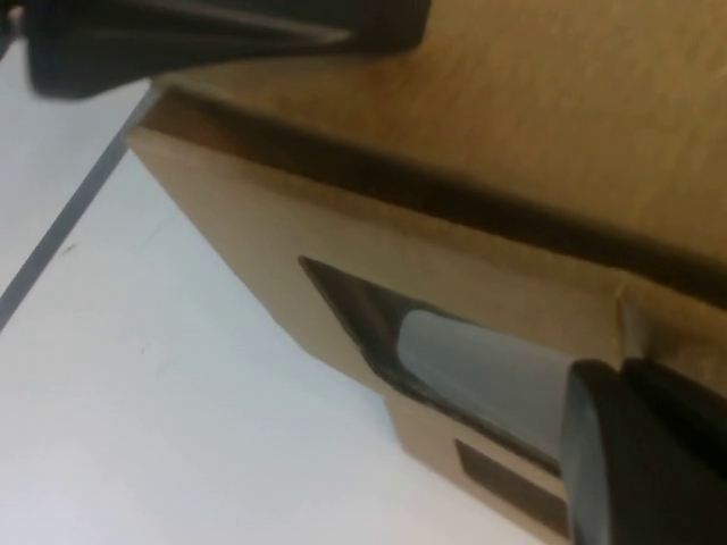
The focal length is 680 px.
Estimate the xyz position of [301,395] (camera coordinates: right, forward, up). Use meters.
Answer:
(-0.035, 0.468, -0.074)

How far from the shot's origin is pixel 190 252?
23.15 inches

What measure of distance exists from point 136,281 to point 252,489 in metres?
0.236

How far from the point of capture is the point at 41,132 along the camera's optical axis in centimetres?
78.4

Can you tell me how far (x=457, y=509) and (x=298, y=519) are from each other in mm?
98

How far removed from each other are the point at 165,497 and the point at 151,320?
154 millimetres

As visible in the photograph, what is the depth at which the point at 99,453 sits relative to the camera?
1.648 feet

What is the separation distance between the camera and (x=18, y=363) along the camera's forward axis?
0.587 metres

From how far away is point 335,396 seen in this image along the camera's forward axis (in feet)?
1.502

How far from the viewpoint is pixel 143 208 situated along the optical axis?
64.3 cm

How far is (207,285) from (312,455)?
18.7 centimetres

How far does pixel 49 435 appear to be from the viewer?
530 millimetres

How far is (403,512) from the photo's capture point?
399 millimetres

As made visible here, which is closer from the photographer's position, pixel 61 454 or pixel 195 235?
pixel 61 454

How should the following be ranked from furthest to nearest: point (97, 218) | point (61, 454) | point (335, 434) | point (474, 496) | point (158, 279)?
point (97, 218) → point (158, 279) → point (61, 454) → point (335, 434) → point (474, 496)

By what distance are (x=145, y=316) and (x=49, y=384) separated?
0.094 metres

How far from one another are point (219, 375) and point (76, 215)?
28.0cm

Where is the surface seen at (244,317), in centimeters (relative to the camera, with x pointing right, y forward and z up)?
(-8.3, 52.5, -2.3)

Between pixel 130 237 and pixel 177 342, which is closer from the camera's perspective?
pixel 177 342

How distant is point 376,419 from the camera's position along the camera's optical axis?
1.437ft

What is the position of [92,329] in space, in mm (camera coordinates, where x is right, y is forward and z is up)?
(-218, 578, -36)

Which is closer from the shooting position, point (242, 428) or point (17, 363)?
point (242, 428)

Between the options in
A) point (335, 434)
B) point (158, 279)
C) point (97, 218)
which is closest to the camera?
point (335, 434)
